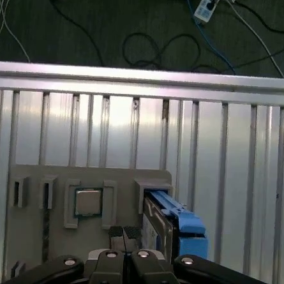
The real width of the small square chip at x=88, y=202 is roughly 31 mm.
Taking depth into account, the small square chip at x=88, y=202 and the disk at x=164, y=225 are 136 mm apart.
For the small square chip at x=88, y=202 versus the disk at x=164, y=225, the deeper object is the small square chip.
